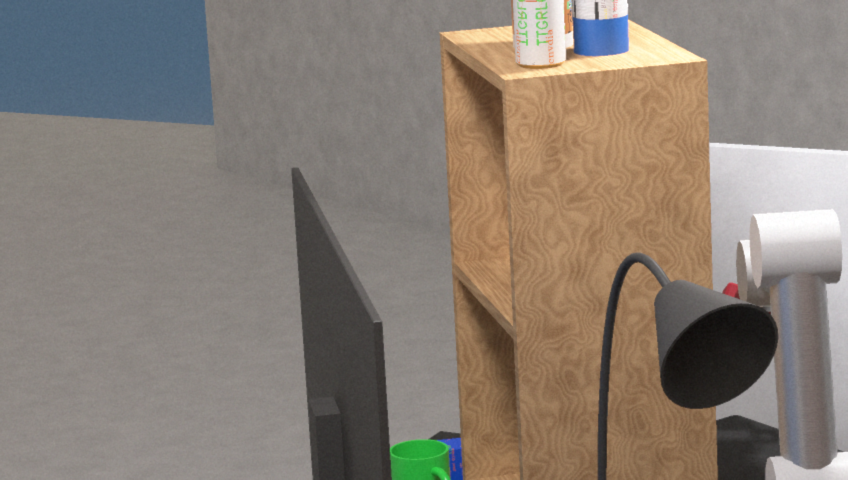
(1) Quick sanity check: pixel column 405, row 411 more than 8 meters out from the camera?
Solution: No
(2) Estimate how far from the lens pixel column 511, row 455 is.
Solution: 3.01 meters
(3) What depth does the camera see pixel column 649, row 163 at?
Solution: 2.65 meters
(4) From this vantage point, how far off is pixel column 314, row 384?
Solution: 2.69 meters
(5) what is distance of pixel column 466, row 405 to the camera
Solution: 2.98 meters
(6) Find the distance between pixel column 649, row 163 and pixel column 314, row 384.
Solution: 0.43 meters
